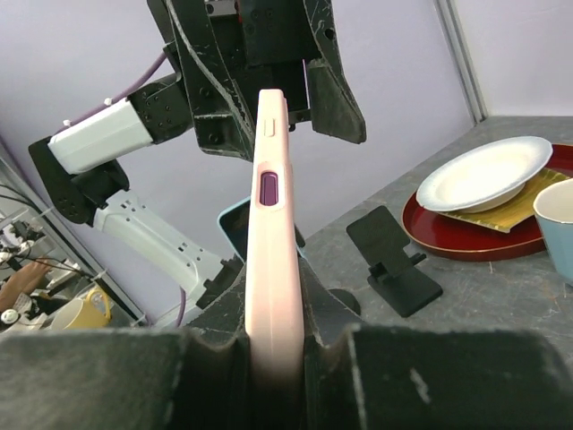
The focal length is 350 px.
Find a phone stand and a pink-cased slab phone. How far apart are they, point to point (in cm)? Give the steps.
Phone stand: pixel (406, 288), depth ≈ 51.4 cm
Pink-cased slab phone: pixel (273, 304), depth ≈ 7.5 cm
Offset across the image ≈ 20.3 cm
Depth offset = 51.4 − 7.5 = 43.9 cm
Distance = √(offset across the image² + depth offset²) = √(20.3² + 43.9²) = 48.4 cm
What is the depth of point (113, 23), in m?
0.670
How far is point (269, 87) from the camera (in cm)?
24.8
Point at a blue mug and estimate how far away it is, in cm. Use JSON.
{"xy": [553, 202], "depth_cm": 37.3}
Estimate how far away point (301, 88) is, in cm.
26.3
